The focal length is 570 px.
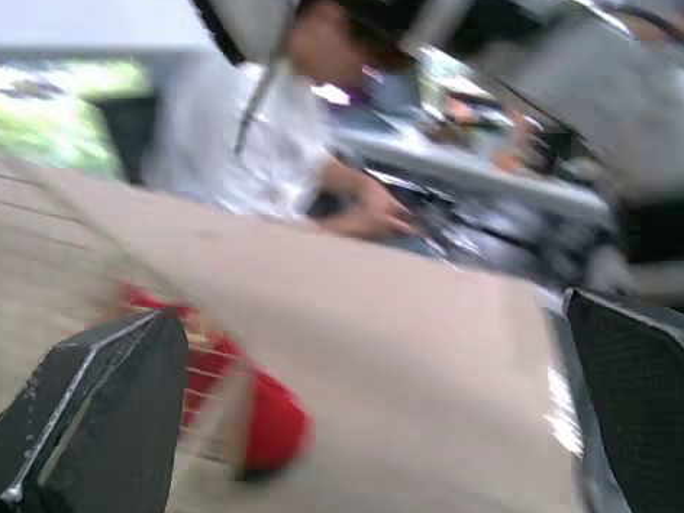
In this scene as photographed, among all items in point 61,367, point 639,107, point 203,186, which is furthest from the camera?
point 203,186

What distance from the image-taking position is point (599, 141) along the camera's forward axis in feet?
0.944

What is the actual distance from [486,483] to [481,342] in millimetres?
173

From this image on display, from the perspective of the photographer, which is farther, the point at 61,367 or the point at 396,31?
the point at 396,31

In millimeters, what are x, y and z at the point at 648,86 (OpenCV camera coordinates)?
(143, -79, 273)

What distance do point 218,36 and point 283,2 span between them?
34mm

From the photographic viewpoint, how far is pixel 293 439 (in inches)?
12.99

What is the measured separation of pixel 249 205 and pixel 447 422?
646 millimetres

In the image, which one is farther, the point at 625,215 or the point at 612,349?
the point at 625,215

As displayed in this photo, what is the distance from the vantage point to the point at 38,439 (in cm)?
5.7

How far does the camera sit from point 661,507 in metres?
0.074

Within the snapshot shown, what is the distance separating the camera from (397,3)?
266mm

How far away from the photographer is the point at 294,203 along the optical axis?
3.248ft

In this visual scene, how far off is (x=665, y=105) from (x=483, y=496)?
228mm

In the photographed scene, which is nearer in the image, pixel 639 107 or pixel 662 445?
pixel 662 445

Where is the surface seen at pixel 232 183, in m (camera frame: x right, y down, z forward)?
(-0.179, -0.120, 0.944)

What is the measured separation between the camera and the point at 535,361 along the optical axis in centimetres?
48.1

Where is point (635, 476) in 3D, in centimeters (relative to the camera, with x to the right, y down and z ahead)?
(4.2, 3.1, 8.0)

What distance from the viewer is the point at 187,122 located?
3.039ft

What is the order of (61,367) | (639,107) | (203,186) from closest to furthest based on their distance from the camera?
(61,367), (639,107), (203,186)

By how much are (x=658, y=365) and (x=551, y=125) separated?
0.853ft

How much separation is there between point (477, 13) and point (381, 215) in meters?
0.739

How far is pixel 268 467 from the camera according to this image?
0.316m
